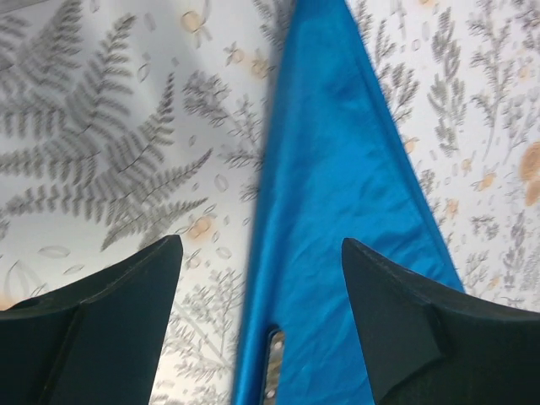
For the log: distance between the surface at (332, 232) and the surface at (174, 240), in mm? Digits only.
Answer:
133
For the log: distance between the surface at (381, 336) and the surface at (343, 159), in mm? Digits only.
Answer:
142
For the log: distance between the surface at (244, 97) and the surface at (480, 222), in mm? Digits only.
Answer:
268
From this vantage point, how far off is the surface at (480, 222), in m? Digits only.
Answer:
0.316
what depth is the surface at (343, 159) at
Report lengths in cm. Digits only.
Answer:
22.2
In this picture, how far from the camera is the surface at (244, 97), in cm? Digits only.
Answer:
18.2
